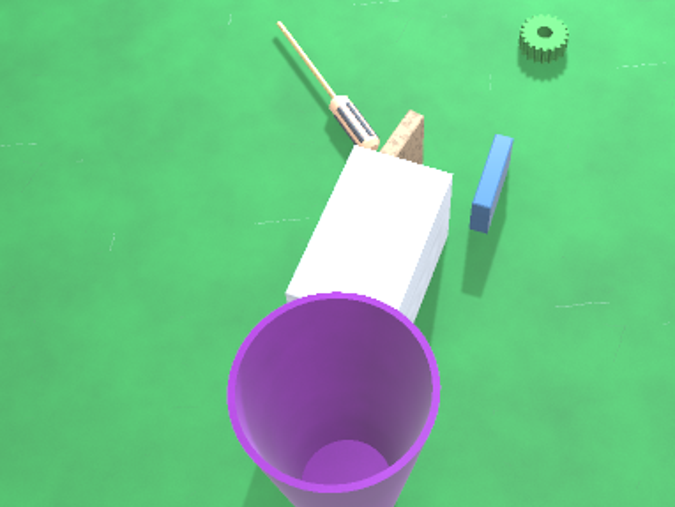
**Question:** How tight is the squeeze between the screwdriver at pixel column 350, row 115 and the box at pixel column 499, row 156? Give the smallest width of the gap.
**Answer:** 2.7 inches.

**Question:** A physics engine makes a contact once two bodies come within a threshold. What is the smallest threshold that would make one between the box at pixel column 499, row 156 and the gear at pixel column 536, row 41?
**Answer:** 3.3 inches.

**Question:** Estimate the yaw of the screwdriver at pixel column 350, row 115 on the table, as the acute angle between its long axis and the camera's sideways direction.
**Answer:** 60 deg.

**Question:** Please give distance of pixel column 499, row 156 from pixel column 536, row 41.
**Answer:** 4.2 inches.

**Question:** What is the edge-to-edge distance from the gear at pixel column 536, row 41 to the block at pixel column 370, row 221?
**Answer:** 5.7 inches.

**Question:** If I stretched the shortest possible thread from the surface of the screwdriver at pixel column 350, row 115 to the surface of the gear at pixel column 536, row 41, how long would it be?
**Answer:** 4.7 inches.

